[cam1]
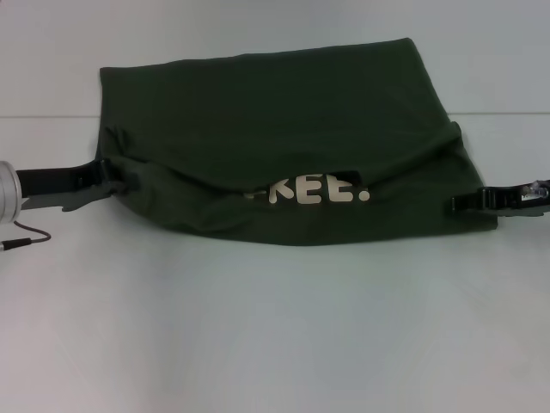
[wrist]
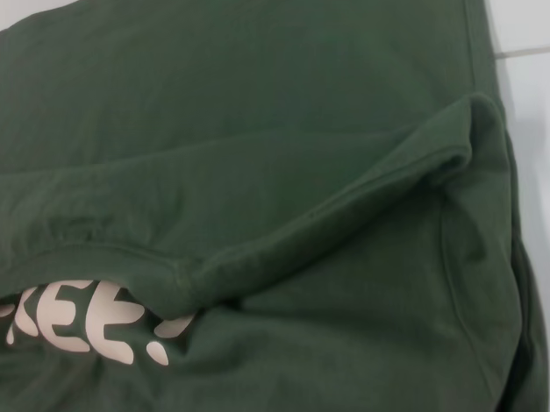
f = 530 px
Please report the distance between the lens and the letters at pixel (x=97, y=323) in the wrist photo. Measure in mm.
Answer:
Maybe 280 mm.
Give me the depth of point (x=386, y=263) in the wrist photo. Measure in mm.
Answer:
Somewhere near 245 mm.
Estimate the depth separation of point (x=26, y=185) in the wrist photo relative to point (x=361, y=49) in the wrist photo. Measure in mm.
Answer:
54 mm farther.
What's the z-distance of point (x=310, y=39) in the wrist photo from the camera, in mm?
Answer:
Point (x=310, y=39) in the wrist photo sits about 359 mm away.
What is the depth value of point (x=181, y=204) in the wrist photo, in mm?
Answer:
Depth: 320 mm.
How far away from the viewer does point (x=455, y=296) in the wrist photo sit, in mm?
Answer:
About 225 mm.
